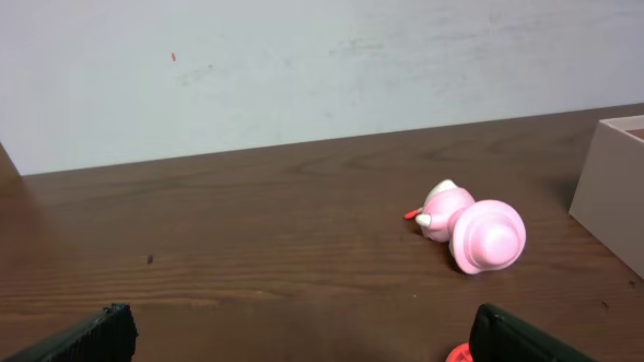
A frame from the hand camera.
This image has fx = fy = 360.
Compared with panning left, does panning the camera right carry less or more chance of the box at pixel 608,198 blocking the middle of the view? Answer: more
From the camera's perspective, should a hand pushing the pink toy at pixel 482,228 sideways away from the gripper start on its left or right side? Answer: left
